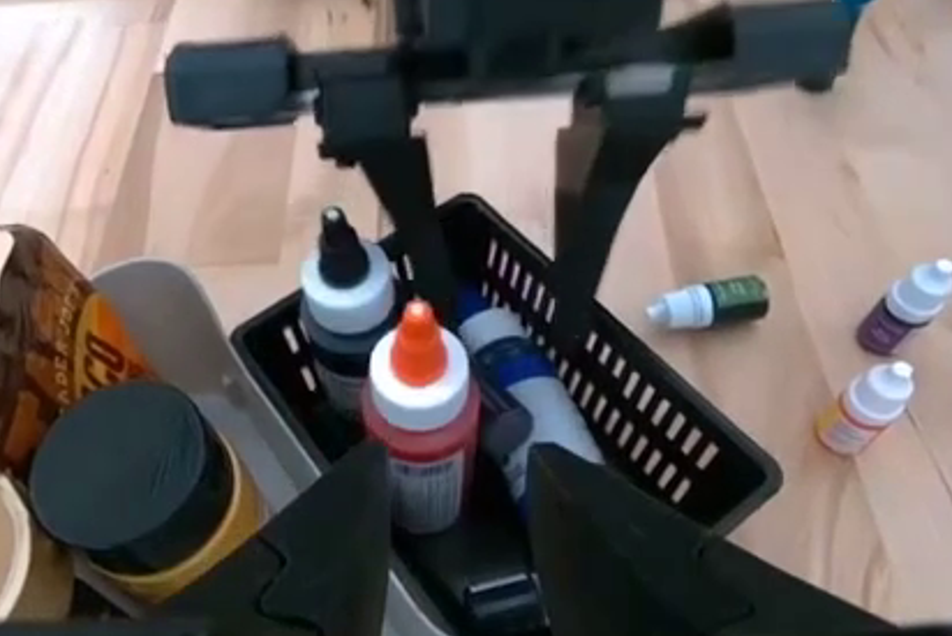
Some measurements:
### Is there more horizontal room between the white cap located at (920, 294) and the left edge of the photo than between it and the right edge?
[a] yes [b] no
[a] yes

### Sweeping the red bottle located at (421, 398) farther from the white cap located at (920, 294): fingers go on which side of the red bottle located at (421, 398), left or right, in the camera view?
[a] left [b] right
[b] right

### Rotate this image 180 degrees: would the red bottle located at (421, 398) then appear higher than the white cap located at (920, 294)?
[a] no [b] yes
[b] yes

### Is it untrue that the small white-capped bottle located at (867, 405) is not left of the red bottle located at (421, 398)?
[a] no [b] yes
[a] no

